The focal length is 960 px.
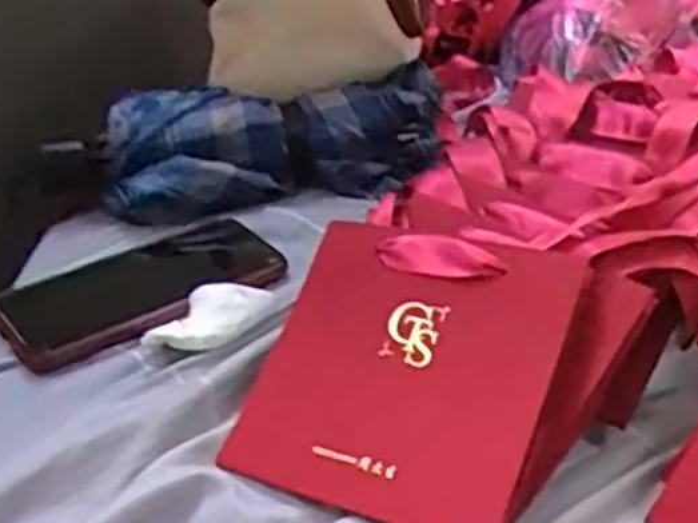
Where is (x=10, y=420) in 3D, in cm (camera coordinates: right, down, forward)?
(-16.6, 7.8, 46.3)

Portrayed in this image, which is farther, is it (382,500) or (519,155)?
(519,155)

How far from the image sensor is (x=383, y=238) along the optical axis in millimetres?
477

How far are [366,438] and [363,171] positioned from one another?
277mm

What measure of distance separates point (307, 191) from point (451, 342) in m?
0.25

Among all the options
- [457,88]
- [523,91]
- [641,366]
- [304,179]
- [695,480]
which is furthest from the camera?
[457,88]

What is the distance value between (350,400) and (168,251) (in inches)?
9.19

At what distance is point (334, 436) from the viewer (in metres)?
0.44

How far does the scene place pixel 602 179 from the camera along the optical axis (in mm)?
517

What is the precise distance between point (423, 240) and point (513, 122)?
0.386 feet

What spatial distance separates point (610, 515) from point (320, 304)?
16.4 cm

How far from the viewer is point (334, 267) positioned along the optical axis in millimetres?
479

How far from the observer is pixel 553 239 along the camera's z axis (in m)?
0.46

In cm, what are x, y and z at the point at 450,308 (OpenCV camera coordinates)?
(4.7, 2.2, 44.5)

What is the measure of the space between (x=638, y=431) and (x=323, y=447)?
157 mm

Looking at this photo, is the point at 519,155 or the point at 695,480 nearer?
the point at 695,480

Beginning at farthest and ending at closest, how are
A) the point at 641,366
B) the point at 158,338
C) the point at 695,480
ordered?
the point at 158,338
the point at 641,366
the point at 695,480

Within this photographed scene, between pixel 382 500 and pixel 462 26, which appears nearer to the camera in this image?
pixel 382 500

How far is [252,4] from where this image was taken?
66.2 cm

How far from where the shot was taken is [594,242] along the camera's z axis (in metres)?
0.45

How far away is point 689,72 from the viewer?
677mm

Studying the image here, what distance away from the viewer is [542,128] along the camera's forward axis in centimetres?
54.4

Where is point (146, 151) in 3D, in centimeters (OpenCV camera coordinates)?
(-13.7, -7.4, 64.3)
